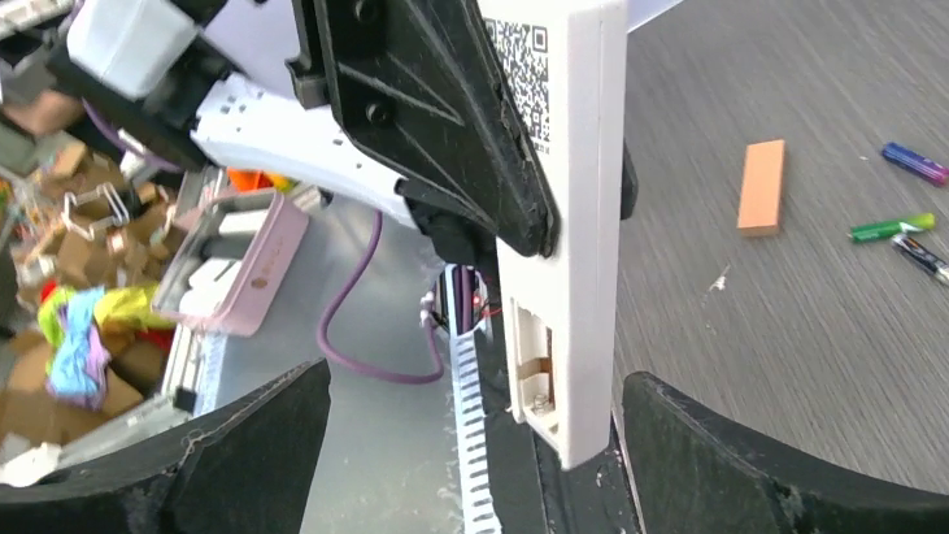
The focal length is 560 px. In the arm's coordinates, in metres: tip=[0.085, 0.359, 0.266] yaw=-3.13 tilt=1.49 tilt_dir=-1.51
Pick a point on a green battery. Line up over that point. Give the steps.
Green battery: pixel (869, 233)
Spot straight below the gripper: (557, 440)
Error right in the image ≈ 0.143 m
Error up in the image ≈ 0.171 m
Image right, in the arm's axes = (cos(yaw), sin(yaw)) = (cos(-3.13), sin(-3.13)) = (-1.000, -0.012)
Image up, in the arm's axes = (-sin(yaw), cos(yaw)) = (0.012, -1.000)
Move = error right × image right + error up × image up = 0.143 × (-1.000, -0.012) + 0.171 × (0.012, -1.000) = (-0.141, -0.173) m
New position = tip + move = (0.085, 0.359) + (-0.141, -0.173) = (-0.056, 0.186) m
Length of the move = √((-0.141)² + (-0.173)²) = 0.223 m
Lined up before the move (within 0.02 m)? 0.223 ≥ 0.02, so no
